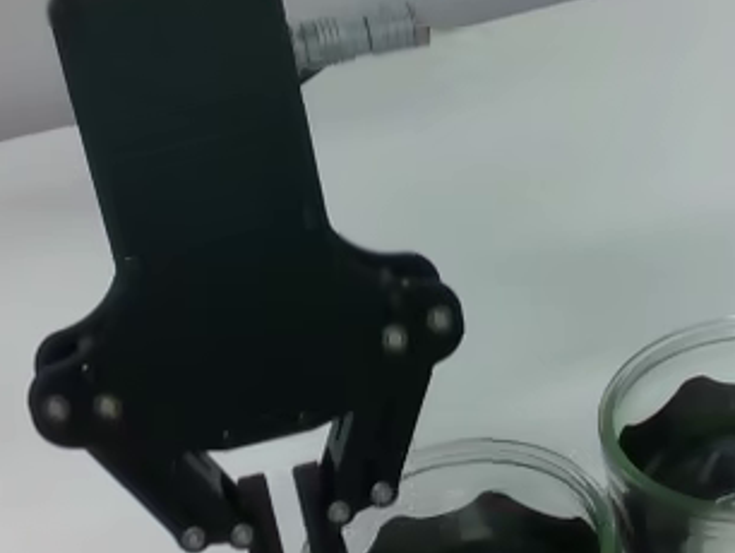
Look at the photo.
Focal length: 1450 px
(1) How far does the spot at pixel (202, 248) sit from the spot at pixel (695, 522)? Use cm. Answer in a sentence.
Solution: Going straight from the spot at pixel (695, 522) to the spot at pixel (202, 248) covers 14.3cm.
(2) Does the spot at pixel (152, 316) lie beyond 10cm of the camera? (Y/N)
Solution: Y
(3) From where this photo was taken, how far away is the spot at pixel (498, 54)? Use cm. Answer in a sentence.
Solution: The z-distance from the camera to the spot at pixel (498, 54) is 63.5cm.
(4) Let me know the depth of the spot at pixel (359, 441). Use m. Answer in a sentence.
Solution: The spot at pixel (359, 441) is at a depth of 0.284m.
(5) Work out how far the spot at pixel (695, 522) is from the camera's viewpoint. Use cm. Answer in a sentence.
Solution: Relative to the camera, the spot at pixel (695, 522) sits at a depth of 33.3cm.
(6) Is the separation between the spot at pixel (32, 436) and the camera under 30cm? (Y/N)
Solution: N
